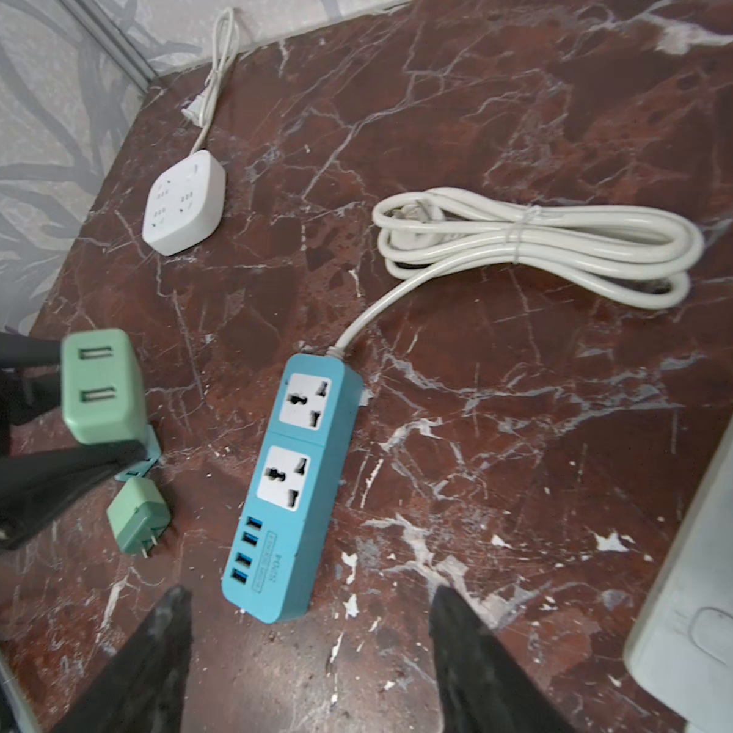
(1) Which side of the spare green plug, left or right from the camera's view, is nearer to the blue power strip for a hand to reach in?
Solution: Right.
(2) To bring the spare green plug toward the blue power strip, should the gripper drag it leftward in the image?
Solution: No.
